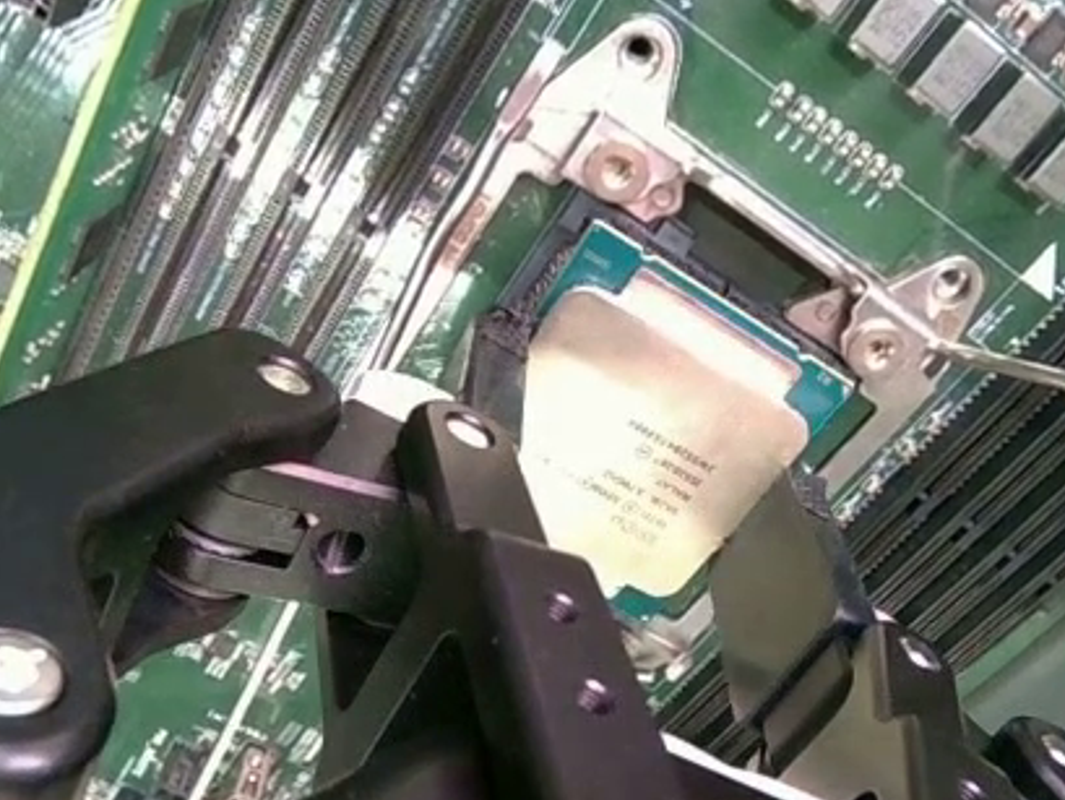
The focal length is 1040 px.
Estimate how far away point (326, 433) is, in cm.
11.1
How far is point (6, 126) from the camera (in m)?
0.141
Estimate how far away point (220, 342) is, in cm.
10.8
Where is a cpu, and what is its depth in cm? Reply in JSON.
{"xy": [654, 426], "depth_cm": 15.1}
